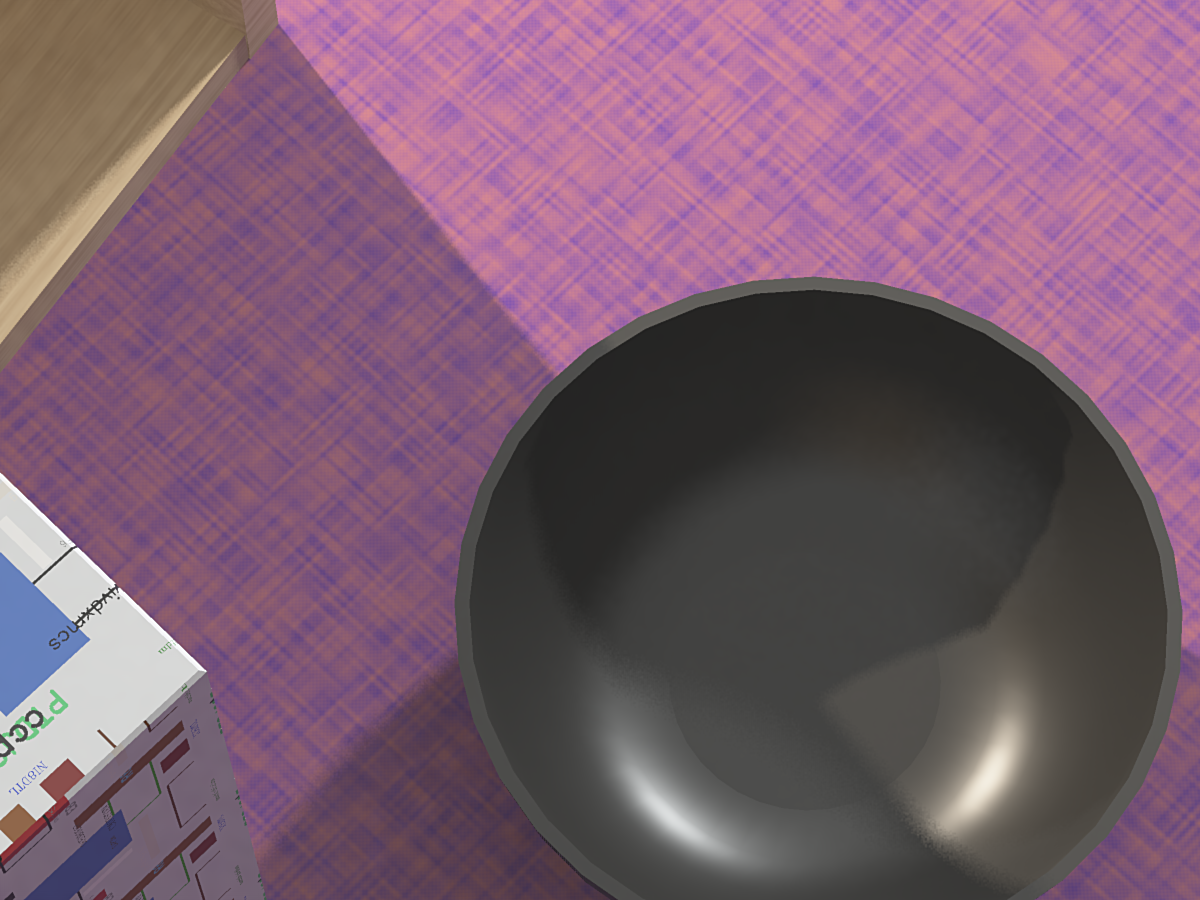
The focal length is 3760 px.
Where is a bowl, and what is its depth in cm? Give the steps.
Location: (818, 605)
Endpoints: (456, 588), (1178, 588)
Apparent span = 1178 - 456 = 722 px
Actual span ≈ 14.5 cm
Distance from the camera = focal length · actual span / apparent span = 3760 · 14.5 / 722 = 75.5 cm
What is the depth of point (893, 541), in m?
0.808
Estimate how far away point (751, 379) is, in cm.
80.0
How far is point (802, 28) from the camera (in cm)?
86.0
